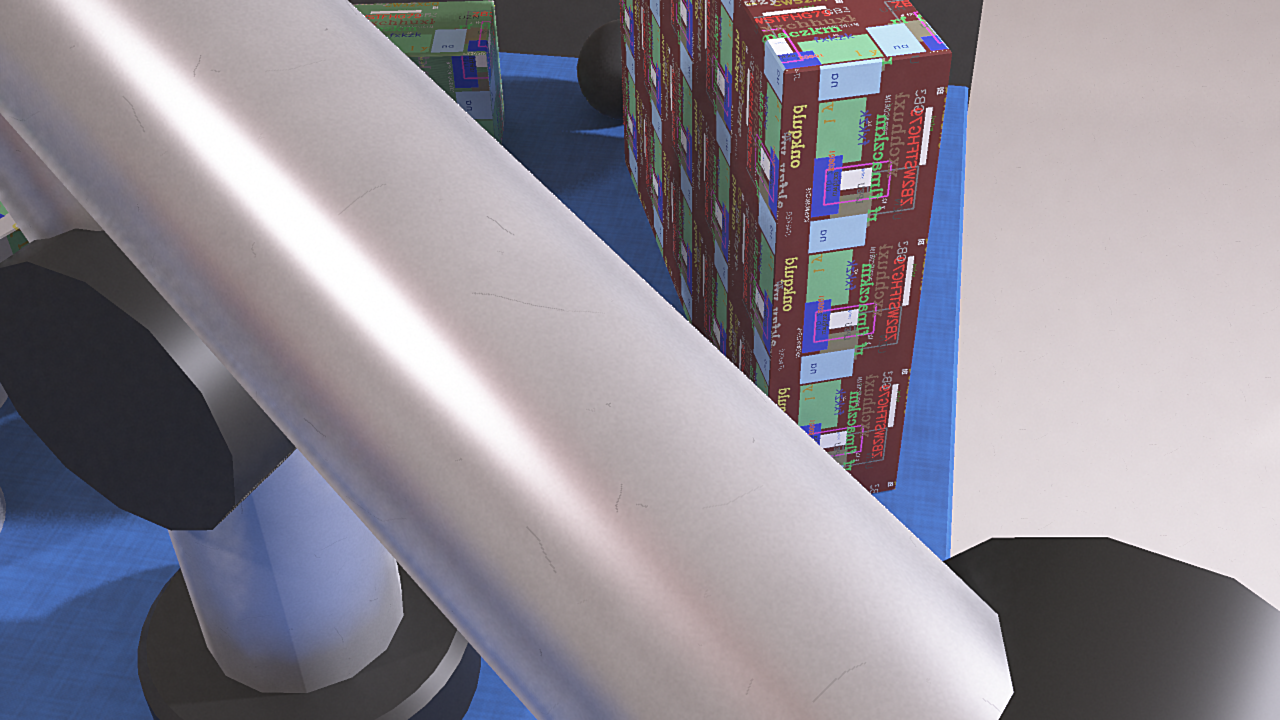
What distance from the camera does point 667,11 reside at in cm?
60.9

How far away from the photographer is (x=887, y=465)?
57.1 centimetres

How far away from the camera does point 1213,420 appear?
1815mm

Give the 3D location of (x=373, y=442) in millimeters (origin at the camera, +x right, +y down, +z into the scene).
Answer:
(-44, 14, 234)

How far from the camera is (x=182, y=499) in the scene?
0.38 metres

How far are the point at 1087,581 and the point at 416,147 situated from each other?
13.3cm

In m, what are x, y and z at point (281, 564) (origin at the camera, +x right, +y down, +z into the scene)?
(-0.109, 0.062, 0.428)

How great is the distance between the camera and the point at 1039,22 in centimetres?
268.3

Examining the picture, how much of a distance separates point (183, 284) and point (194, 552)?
19.6 centimetres

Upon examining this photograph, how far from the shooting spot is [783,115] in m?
0.46

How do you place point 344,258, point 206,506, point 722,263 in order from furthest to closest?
point 722,263 → point 206,506 → point 344,258

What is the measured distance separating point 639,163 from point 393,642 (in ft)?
1.09

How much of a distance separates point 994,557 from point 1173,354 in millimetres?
1809

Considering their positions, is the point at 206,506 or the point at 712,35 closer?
the point at 206,506

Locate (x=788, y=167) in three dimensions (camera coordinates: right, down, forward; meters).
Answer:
(0.049, -0.064, 0.470)

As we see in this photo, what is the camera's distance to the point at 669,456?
0.721 feet

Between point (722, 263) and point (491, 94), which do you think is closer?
point (722, 263)

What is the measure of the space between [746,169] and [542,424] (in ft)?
1.01

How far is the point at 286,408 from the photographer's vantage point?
24.8 cm

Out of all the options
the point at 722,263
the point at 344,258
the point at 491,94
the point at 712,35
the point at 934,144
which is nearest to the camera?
the point at 344,258

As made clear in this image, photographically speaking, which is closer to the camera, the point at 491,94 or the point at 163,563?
the point at 163,563

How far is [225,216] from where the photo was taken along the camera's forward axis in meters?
0.25
